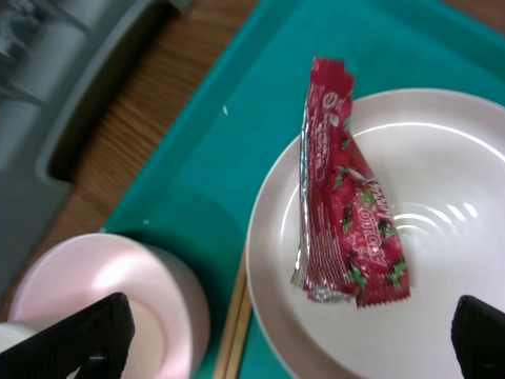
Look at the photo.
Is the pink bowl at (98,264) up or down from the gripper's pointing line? down
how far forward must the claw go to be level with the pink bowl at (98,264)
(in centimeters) 11.0 centimetres
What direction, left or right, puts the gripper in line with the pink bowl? left
